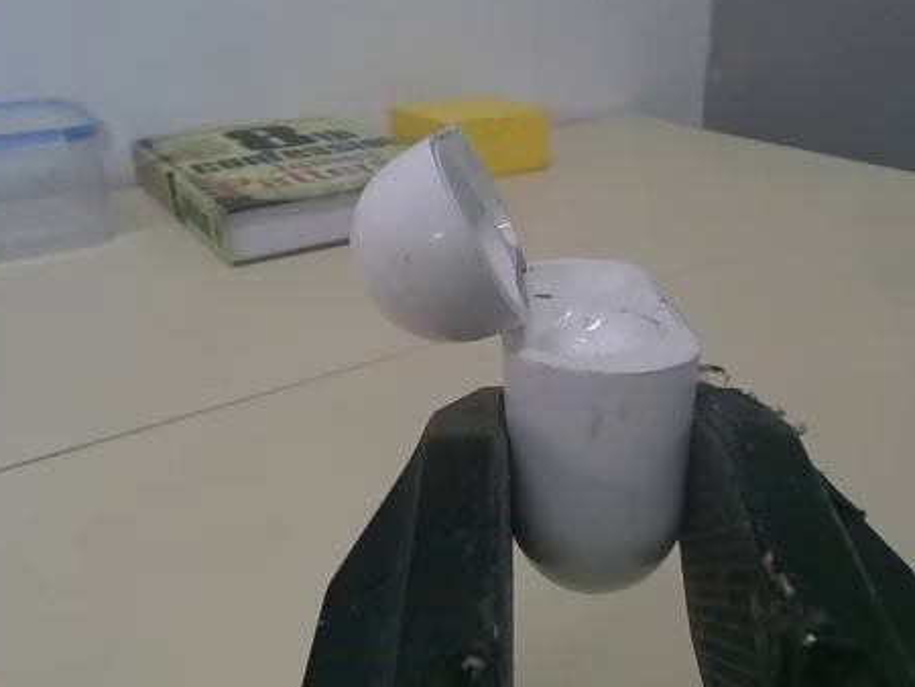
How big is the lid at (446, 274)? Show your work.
Actual size: about 2.0 cm
Endpoints: (397, 155), (473, 340)
Apparent size = sqrt((473 - 397)^2 + (340 - 155)^2) = 200 px
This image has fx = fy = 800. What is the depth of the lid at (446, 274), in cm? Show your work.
Depth = focal length * actual size / apparent size = 800 * 2.0 / 200 = 8.0 cm
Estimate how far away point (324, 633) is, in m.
0.062
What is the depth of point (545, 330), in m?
0.080
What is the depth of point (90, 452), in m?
0.285
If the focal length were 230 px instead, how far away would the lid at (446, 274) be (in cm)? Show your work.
Depth = focal length * actual size / apparent size = 230 * 2.0 / 200 = 2.3 cm
